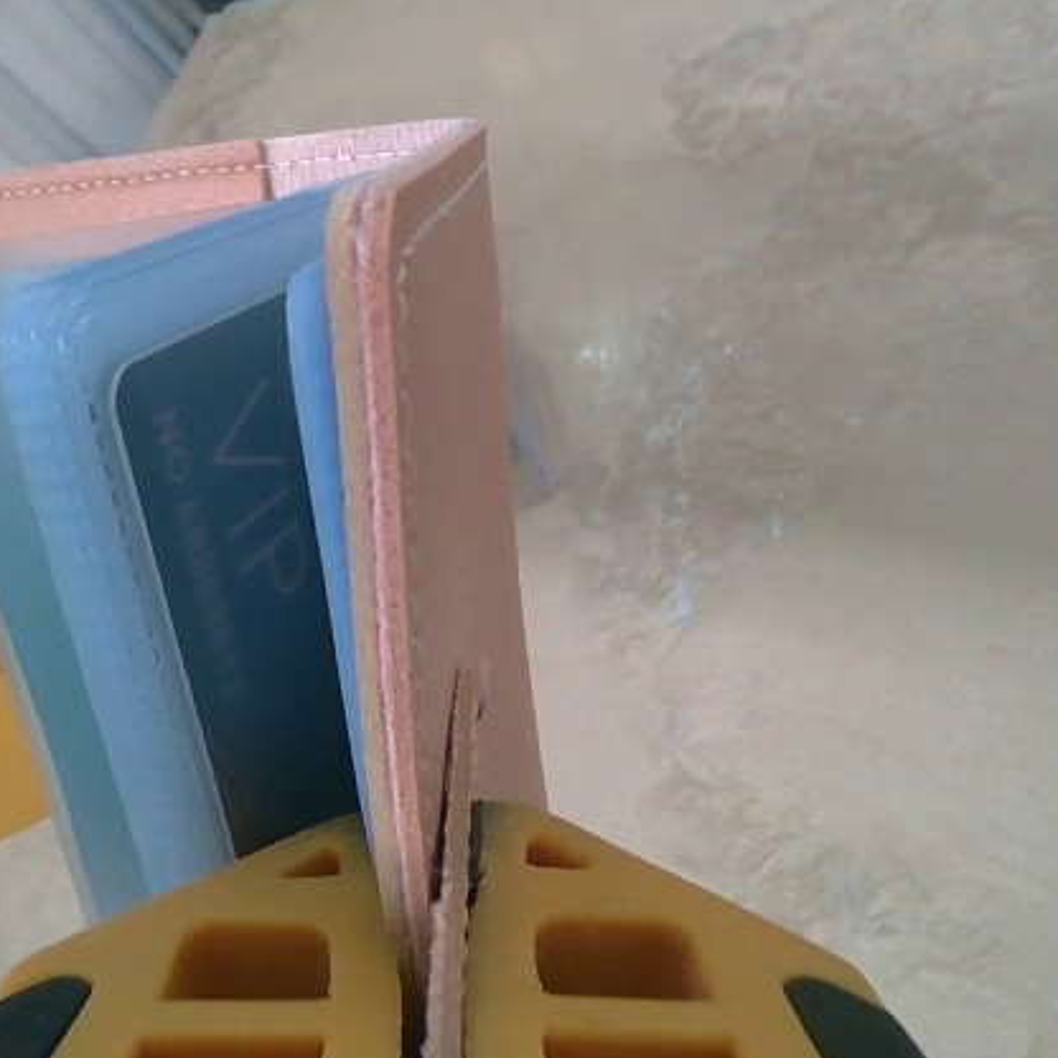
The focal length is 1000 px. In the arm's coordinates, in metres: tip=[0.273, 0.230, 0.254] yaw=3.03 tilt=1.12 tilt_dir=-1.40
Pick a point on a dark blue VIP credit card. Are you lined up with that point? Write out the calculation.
Dark blue VIP credit card: at (202, 405)
Going straight down, the gripper lands at: (899, 1046)
Error right in the picture: about 0.000 m
Error up in the picture: about 0.029 m
Picture right, in the arm's axes = (cos(yaw), sin(yaw)) = (cos(3.03), sin(3.03)) = (-0.994, 0.111)
Picture up, in the arm's axes = (-sin(yaw), cos(yaw)) = (-0.111, -0.994)
Move = error right * picture right + error up * picture up = 0.000 * (-0.994, 0.111) + 0.029 * (-0.111, -0.994) = (-0.003, -0.029) m
New position = tip + move = (0.273, 0.230) + (-0.003, -0.029) = (0.270, 0.201) m
Length of the move = sqrt((-0.003)^2 + (-0.029)^2) = 0.029 m
Lined up (within 0.02 m)? 0.029 >= 0.02, so no
